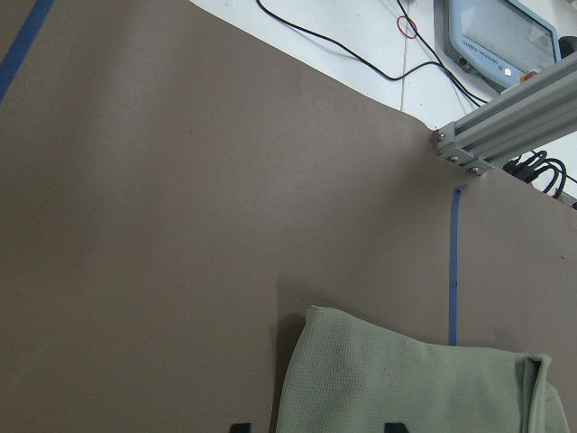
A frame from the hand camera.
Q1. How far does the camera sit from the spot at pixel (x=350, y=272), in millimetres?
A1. ~352 mm

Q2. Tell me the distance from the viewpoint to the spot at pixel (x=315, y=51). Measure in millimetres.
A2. ~557 mm

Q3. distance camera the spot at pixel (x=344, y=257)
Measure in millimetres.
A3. ~354 mm

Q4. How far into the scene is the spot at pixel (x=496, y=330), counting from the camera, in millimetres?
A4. ~416 mm

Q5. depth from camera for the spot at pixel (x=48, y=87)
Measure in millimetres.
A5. ~277 mm

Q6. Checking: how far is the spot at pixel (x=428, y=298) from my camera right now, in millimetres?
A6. ~386 mm

